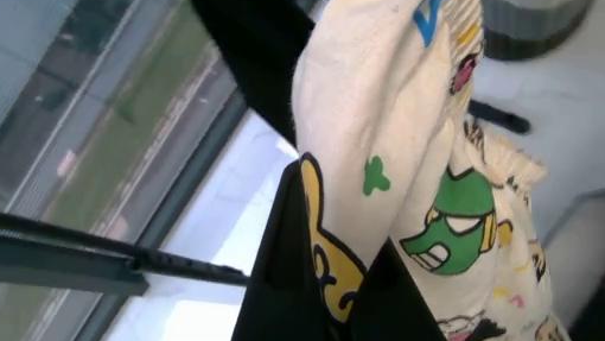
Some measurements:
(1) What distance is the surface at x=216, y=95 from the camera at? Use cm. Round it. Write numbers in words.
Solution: One hundred fifty-four centimetres
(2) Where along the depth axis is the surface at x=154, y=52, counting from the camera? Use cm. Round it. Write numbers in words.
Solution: One hundred twenty-eight centimetres
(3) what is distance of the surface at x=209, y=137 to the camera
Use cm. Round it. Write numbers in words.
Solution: One hundred fifty-six centimetres
